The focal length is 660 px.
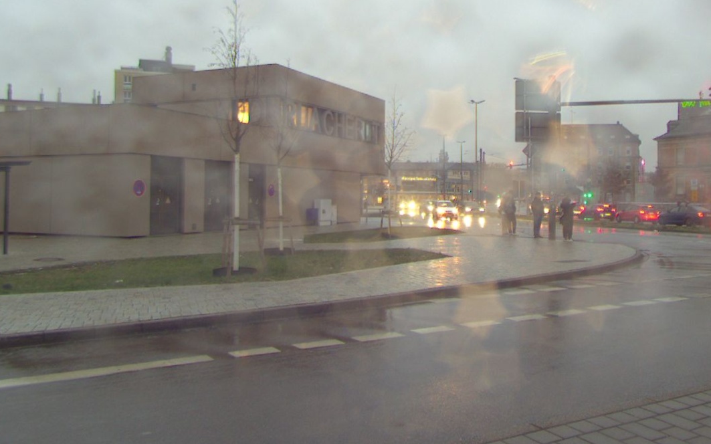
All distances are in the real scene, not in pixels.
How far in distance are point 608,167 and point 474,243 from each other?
199ft

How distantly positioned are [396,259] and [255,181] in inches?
668

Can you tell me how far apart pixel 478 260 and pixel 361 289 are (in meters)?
5.30

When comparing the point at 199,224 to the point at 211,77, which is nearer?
the point at 199,224

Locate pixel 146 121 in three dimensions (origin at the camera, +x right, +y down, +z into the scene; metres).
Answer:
(-7.51, -3.48, 23.76)

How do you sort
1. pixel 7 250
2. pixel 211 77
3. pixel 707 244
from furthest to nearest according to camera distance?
pixel 707 244 > pixel 211 77 > pixel 7 250

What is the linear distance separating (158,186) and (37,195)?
4.55 m

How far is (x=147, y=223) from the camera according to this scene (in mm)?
23727

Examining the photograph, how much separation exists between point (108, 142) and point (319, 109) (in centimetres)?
1447

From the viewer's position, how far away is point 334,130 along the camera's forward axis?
3672 centimetres

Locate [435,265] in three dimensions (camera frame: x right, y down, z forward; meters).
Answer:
(1.58, 0.83, 13.09)

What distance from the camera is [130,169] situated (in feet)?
76.3

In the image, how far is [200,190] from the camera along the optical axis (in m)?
26.6

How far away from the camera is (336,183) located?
37170mm

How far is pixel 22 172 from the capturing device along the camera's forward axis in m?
25.4

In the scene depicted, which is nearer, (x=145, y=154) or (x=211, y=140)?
(x=145, y=154)

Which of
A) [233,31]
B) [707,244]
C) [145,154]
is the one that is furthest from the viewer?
[707,244]

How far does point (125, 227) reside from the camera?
23227 mm

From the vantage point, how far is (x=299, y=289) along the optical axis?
10.0 meters

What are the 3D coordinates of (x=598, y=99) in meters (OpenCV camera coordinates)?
(9.80, -4.74, 25.98)

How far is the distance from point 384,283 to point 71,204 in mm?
17574

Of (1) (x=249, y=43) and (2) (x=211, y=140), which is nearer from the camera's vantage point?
(1) (x=249, y=43)

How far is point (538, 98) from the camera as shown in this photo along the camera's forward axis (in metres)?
25.6
